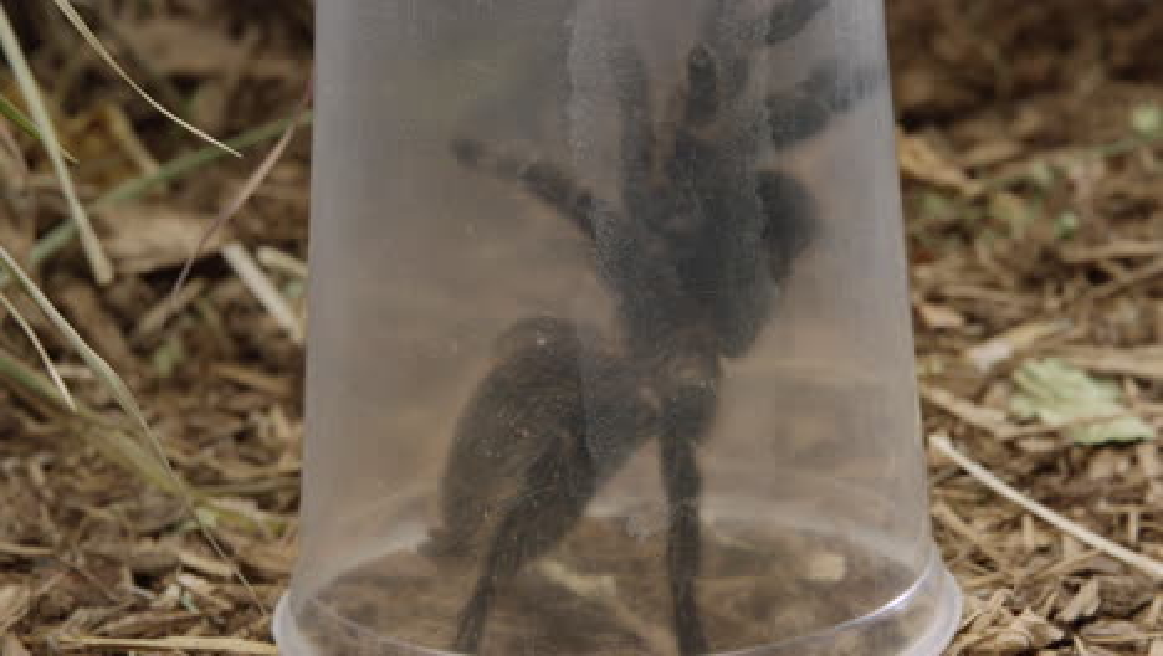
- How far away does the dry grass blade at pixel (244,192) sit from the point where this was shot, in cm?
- 27.5 centimeters
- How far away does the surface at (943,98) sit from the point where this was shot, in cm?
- 50.5 centimeters
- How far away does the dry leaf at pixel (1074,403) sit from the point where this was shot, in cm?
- 34.5 centimeters
